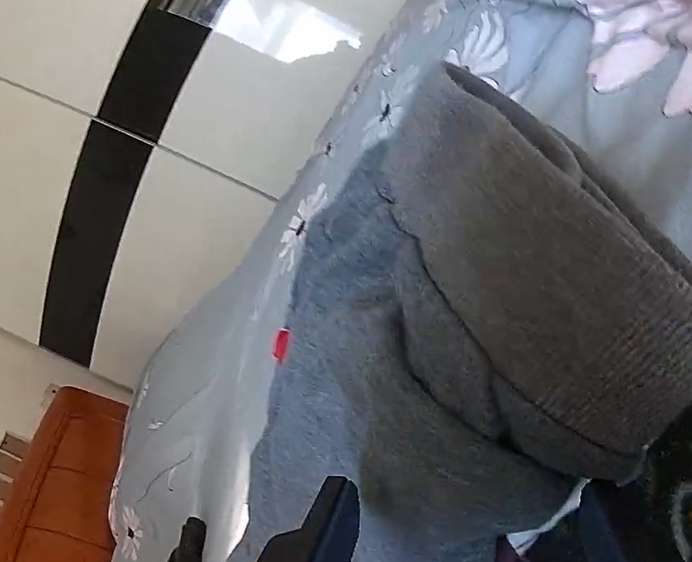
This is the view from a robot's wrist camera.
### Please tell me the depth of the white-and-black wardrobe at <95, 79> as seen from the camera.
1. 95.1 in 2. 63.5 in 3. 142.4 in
2

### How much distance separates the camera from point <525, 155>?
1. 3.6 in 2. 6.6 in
1

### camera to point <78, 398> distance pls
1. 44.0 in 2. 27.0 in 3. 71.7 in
3

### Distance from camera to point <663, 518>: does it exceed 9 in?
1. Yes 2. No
2

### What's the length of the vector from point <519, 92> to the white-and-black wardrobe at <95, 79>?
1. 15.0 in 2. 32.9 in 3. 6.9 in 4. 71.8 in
4

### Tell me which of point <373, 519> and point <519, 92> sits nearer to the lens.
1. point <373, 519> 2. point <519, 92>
1

